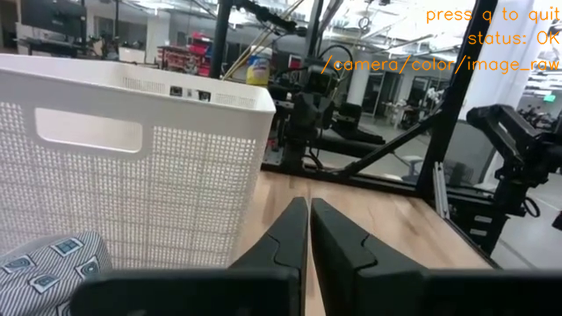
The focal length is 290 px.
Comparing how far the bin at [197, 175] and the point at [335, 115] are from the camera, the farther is the point at [335, 115].
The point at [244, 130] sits 214 millimeters from the camera.
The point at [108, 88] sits 194 millimeters from the camera.
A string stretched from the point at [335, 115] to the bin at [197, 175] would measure 409 millimeters.
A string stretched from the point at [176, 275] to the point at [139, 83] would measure 577 millimeters.
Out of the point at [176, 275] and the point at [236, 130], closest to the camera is the point at [176, 275].
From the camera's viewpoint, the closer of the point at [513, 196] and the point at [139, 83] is the point at [139, 83].
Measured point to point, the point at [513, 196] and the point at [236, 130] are 969 millimeters apart.
